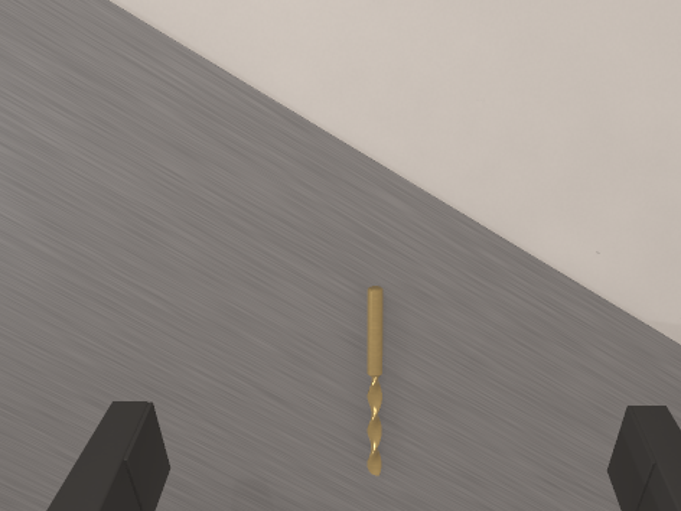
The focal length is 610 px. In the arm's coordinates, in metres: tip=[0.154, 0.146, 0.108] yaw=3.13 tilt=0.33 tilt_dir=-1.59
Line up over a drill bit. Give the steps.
Drill bit: pixel (375, 373)
Where the gripper would land: (389, 361)
Gap right in the image ≈ -0.004 m
Gap up in the image ≈ -0.001 m
Image right, in the arm's axes = (cos(yaw), sin(yaw)) = (cos(3.13), sin(3.13)) = (-1.000, 0.012)
Image up, in the arm's axes = (-sin(yaw), cos(yaw)) = (-0.012, -1.000)
Move = gap right · image right + gap up · image up = -0.004 · (-1.000, 0.012) + (-0.001) · (-0.012, -1.000) = (0.004, 0.001) m
Goal = tip + move = (0.154, 0.146) + (0.004, 0.001) = (0.158, 0.147) m
Length of the move = √(0.004² + 0.001²) = 0.004 m
Already lined up (within 0.02 m)? 0.004 < 0.02, so yes
